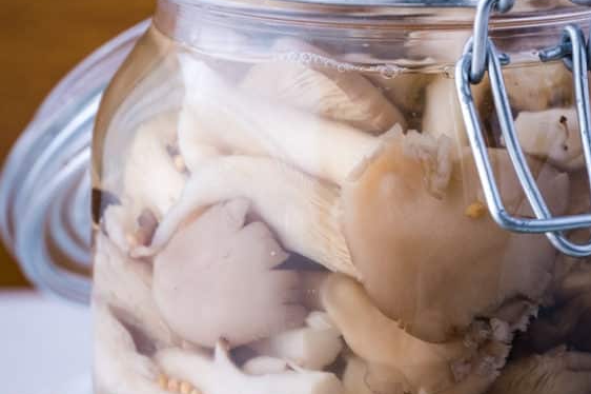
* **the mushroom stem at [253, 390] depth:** 43.7 centimeters
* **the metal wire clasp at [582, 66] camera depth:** 43.0 centimeters
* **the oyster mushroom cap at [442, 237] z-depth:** 42.4 centimeters
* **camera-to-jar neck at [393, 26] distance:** 43.3 centimeters
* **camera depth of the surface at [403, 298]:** 42.4 centimeters
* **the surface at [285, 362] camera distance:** 43.4 centimeters
